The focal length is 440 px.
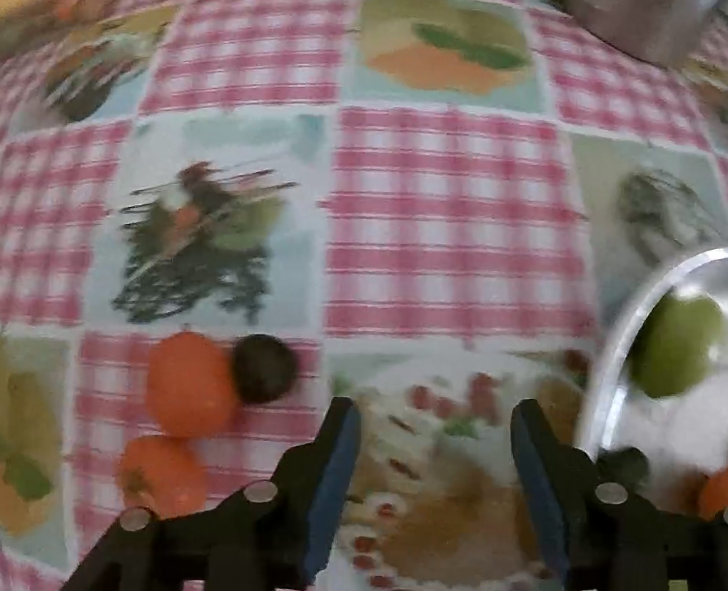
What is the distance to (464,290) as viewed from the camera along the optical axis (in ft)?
0.618

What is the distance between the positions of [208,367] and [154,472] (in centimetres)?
4.5

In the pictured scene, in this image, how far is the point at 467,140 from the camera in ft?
0.699

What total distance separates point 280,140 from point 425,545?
201mm

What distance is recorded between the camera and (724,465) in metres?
0.158

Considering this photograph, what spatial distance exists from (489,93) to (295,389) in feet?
0.618

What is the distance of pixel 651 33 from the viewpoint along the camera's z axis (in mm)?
223

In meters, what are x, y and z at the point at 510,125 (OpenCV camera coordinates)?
(0.078, -0.093, 0.217)

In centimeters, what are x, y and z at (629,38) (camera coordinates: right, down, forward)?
(18.6, -19.1, 23.6)

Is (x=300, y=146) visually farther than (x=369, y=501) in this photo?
Yes

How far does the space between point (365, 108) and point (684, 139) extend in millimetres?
209

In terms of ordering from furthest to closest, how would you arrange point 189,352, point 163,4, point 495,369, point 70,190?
point 163,4 → point 70,190 → point 495,369 → point 189,352

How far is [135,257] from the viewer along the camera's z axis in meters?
0.195

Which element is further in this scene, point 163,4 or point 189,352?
point 163,4

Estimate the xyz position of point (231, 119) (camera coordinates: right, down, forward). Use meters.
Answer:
(-0.075, -0.094, 0.219)

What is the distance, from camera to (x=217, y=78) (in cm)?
22.8

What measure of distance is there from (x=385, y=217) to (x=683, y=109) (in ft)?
0.770

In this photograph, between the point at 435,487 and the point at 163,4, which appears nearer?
the point at 435,487

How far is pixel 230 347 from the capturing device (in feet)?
0.595

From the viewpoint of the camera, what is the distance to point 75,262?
195 millimetres

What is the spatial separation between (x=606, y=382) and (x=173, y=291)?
0.613 ft

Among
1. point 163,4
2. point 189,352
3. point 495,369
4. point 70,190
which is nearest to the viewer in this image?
point 189,352

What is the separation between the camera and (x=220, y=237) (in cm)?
19.7
